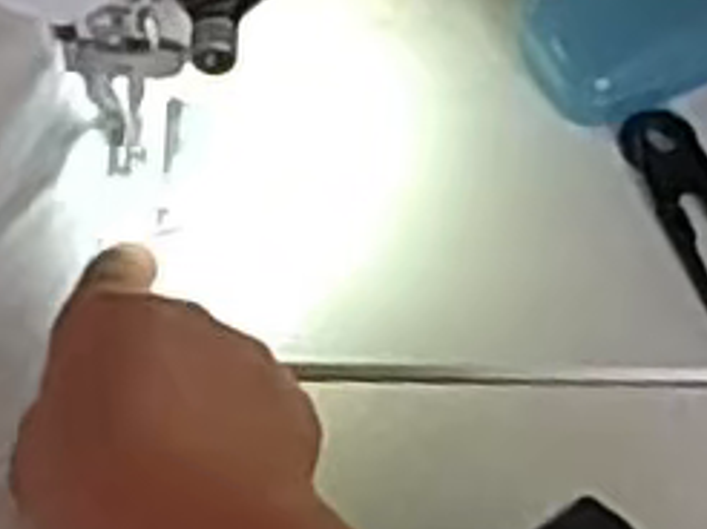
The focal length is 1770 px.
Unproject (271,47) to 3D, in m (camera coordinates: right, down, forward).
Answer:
(-0.030, -0.078, 0.650)

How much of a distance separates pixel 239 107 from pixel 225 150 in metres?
0.02

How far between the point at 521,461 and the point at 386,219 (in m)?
0.10

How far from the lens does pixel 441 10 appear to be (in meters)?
0.66

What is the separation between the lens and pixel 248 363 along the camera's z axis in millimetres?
492

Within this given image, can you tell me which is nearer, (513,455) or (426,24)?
(513,455)

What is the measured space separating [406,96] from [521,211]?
0.207 ft

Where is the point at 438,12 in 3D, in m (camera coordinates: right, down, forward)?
(0.030, -0.091, 0.658)

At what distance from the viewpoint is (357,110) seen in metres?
0.63

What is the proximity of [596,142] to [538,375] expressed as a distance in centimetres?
9.3

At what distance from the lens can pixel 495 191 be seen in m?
0.61

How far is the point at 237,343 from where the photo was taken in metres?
0.50

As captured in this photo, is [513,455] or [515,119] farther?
[515,119]

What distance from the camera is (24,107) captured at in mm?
600

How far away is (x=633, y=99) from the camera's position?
0.62m

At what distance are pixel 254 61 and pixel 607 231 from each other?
142mm

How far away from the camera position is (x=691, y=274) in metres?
0.58

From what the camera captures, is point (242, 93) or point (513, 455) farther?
point (242, 93)

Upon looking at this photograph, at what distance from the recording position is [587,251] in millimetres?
594

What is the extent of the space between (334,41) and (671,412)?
7.44 inches

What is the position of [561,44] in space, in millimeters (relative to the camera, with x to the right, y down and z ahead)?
(70, -74, 618)
